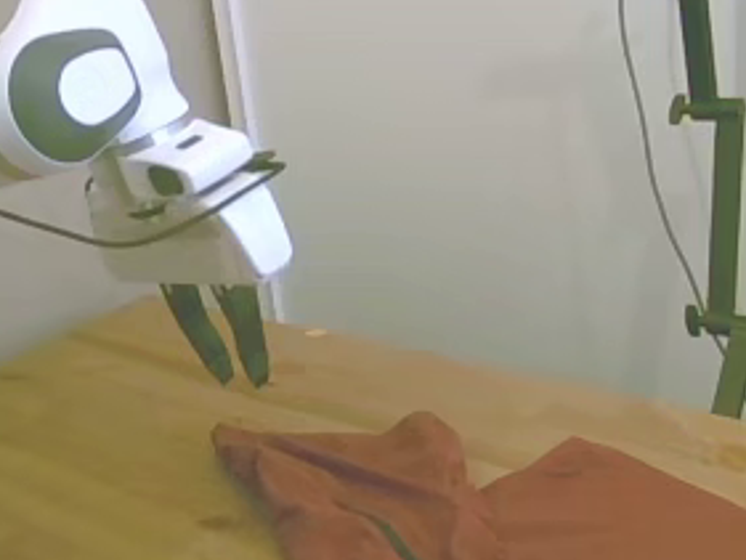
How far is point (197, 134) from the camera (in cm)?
77.5
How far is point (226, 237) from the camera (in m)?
0.76
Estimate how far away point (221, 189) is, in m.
0.74
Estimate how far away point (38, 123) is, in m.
0.66
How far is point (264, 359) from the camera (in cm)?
83.7
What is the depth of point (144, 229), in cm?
83.0
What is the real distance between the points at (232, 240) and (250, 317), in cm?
9.5
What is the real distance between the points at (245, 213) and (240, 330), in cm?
11.8
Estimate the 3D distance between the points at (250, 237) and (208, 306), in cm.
13.5
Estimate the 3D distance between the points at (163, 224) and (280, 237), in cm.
10.4
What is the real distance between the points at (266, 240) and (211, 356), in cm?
15.7
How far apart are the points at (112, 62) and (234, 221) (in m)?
0.14
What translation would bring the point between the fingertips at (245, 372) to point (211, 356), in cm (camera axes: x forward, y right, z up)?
0.3, -2.8, 1.2
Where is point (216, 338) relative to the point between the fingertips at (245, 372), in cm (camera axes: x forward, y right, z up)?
0.2, -2.4, 2.7
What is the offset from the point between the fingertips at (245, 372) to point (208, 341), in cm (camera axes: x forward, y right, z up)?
-0.4, -3.0, 2.6
